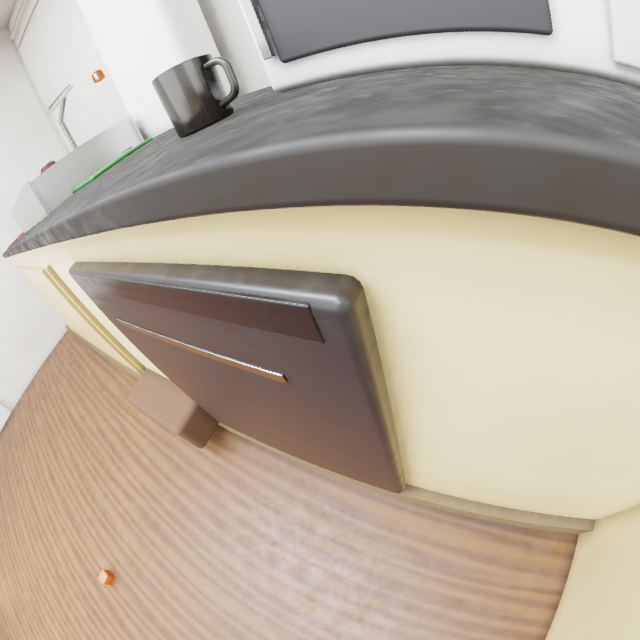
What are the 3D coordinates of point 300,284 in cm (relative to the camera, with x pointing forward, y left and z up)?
(23.2, 1.5, 2.6)

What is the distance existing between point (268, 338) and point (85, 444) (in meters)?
1.598

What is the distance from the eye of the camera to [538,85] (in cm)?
13.8

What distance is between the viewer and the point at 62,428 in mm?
1328

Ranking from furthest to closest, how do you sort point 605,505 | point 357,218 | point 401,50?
point 605,505
point 401,50
point 357,218

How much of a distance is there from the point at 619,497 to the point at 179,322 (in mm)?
798

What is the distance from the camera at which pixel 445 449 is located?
1.354 feet

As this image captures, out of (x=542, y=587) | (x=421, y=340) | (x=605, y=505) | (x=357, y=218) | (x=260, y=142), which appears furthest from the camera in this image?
(x=542, y=587)

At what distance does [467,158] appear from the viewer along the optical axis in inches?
3.90

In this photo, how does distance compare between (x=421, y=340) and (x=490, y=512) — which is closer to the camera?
(x=421, y=340)

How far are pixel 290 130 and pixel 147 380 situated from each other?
1145mm

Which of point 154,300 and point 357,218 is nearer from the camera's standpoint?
point 357,218

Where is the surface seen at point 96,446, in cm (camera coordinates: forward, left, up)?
(117.9, 110.0, -62.2)

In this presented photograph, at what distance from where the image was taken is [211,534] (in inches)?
32.02

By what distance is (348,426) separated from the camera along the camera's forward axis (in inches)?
15.87

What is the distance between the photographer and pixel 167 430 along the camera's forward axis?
1146 mm

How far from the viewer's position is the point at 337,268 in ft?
0.738

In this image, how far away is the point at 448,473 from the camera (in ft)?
1.654

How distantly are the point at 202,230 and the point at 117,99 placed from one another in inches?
73.61

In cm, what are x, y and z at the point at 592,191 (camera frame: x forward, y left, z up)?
(8.0, -10.3, 4.9)

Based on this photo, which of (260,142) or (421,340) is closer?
(260,142)

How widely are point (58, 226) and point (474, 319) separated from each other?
546 millimetres

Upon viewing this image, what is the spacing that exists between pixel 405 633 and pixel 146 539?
3.017 feet
